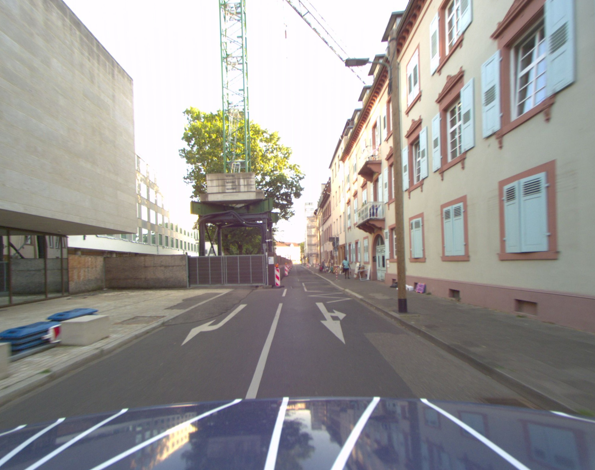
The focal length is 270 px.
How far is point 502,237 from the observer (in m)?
6.86

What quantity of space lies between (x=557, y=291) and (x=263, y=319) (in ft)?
21.7

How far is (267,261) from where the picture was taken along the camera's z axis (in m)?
16.0

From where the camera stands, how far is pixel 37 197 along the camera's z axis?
7.84m

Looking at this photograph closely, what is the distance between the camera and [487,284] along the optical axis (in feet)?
24.0

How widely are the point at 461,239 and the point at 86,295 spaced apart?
1745 centimetres

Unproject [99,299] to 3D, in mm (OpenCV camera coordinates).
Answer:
(-9445, 3050, 12087)

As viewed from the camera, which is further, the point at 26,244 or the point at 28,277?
the point at 26,244

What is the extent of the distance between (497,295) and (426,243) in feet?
13.0

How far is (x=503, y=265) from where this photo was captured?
676 cm

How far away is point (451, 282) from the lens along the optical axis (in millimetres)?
8977

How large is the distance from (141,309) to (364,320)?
311 inches

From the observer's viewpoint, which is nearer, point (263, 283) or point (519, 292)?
point (519, 292)

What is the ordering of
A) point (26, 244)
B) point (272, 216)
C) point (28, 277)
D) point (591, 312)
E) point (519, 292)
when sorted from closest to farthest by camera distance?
point (591, 312), point (519, 292), point (28, 277), point (272, 216), point (26, 244)

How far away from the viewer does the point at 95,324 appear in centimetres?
518

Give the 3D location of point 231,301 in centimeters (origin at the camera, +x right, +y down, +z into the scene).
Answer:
(-292, 290, 1132)

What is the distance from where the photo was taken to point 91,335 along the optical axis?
4910 mm

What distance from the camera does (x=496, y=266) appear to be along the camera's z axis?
7.01 m

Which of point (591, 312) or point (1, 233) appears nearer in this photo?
point (591, 312)

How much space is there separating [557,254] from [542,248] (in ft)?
0.92

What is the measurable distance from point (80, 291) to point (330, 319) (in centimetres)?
1361

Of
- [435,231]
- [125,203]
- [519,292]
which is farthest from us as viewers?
[125,203]

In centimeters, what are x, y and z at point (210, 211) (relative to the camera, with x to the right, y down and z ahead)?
(-713, -183, 2195)
